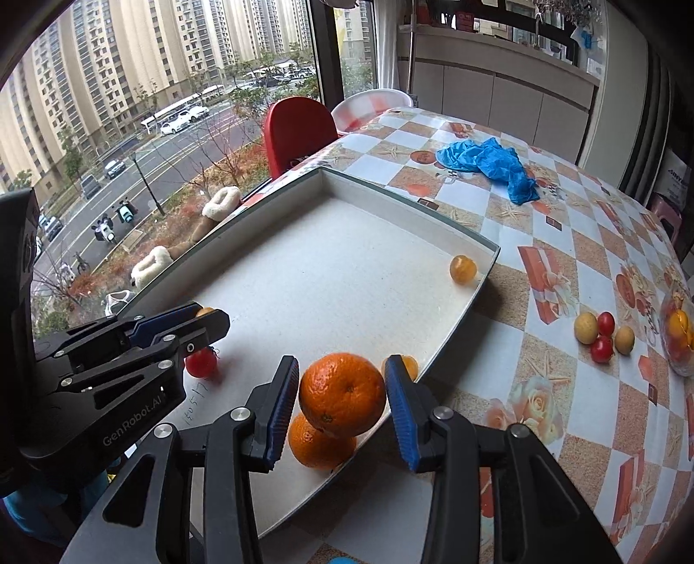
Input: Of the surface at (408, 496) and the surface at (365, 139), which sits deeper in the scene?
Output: The surface at (365, 139).
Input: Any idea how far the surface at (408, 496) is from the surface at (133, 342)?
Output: 19.1 cm.
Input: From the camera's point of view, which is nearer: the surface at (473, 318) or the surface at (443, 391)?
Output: The surface at (443, 391).
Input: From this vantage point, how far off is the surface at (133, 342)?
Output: 12.4 cm.
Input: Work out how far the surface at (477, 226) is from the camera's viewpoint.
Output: 25.3 cm.
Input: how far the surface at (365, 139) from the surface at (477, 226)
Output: 25.2 cm.
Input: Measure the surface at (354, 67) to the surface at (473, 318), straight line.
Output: 162.6 cm.
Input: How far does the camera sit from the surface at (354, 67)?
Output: 111.8 cm.
